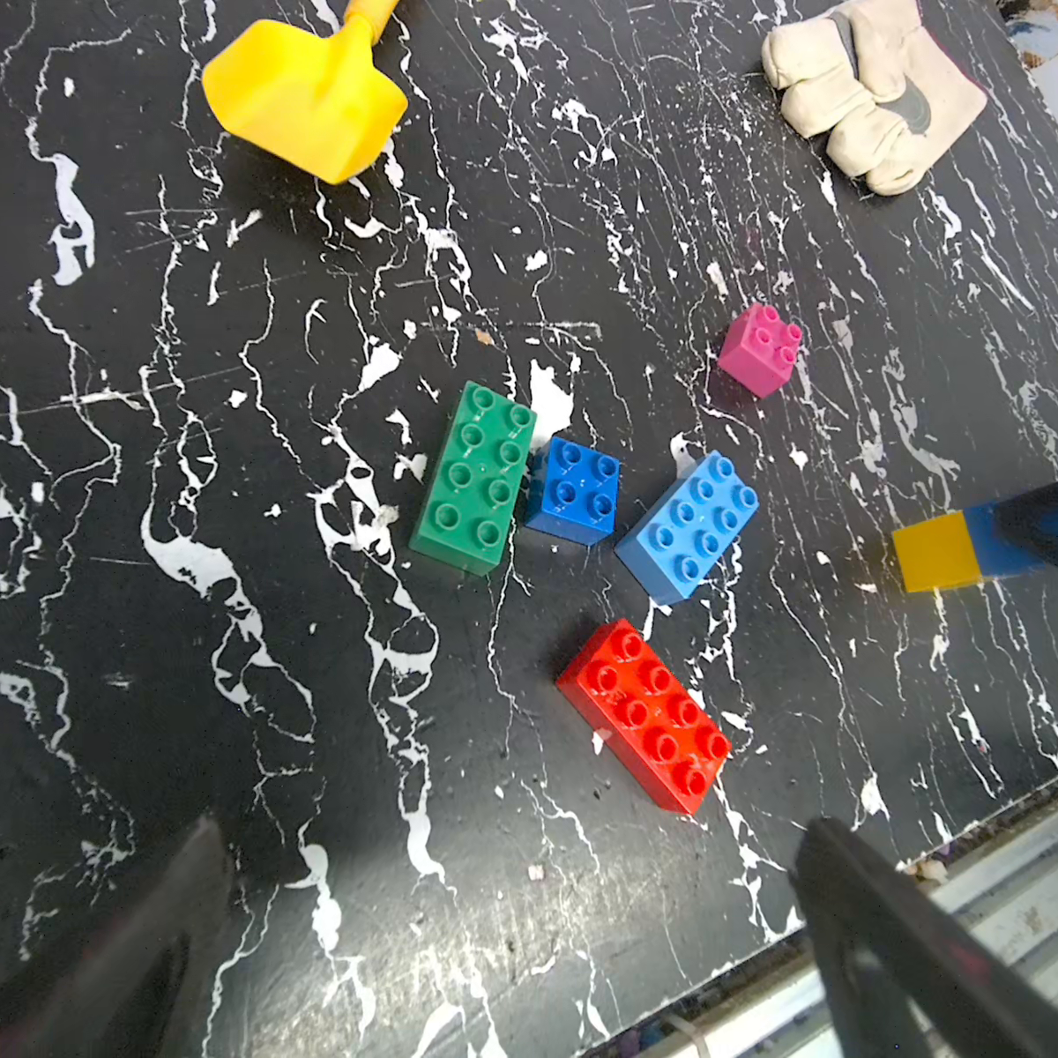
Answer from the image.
1. In standard image pixel coordinates, would the check x(the green brick at (460, 531)) > x(the yellow brick at (936, 553)) pass?
No
2. Going from the top of the image toward the bottom, which do you get to later: the green brick at (460, 531) or the pink brick at (760, 346)?
The green brick
3. Is the x-value of the yellow brick at (936, 553) larger than that of the green brick at (460, 531) in the image?
Yes
4. Does a leftward nudge carry the pink brick at (760, 346) away from the centre or toward the centre of the image?
Toward the centre
